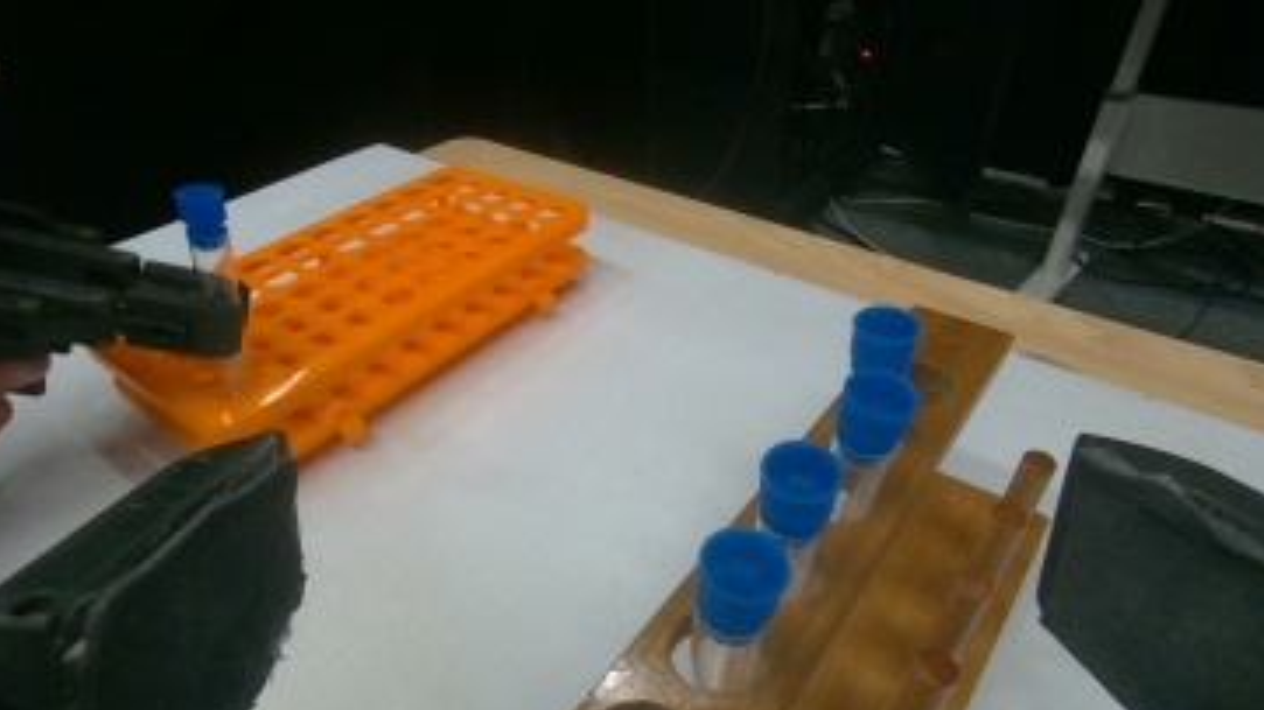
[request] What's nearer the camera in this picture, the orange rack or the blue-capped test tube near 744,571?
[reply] The blue-capped test tube
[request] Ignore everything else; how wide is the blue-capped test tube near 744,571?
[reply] 0.5 inches
